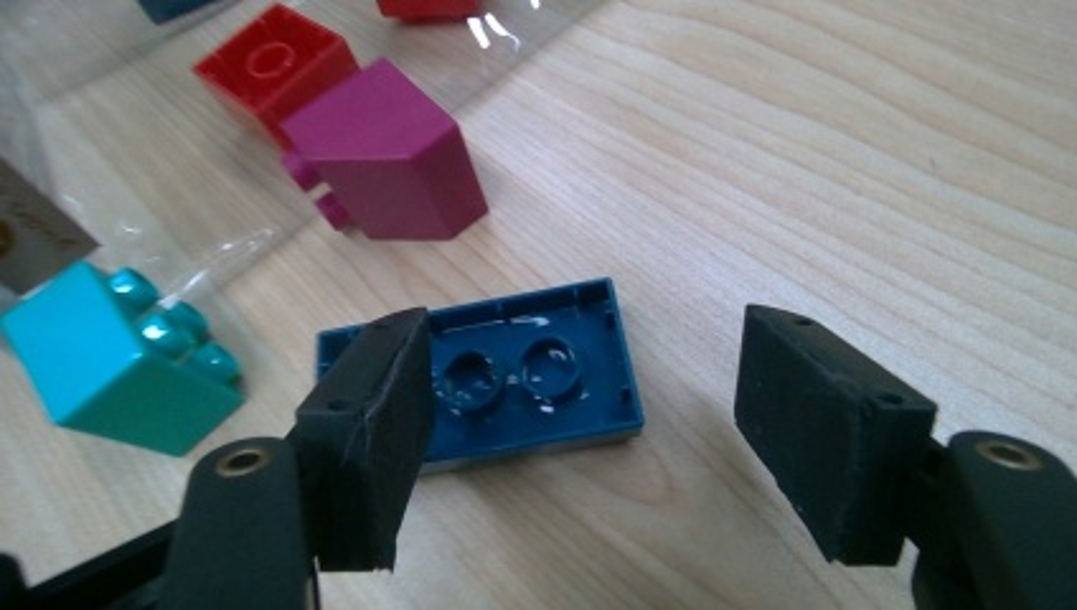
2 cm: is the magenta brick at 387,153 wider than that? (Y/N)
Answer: Y
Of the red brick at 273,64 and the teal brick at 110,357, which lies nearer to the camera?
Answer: The teal brick is closer to the camera.
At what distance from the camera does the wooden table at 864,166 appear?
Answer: The camera is 13.4 cm from the wooden table at 864,166.
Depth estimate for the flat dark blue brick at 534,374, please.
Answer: 11.8 cm, roughly.
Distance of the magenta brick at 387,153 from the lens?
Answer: I'd estimate 11.5 cm.
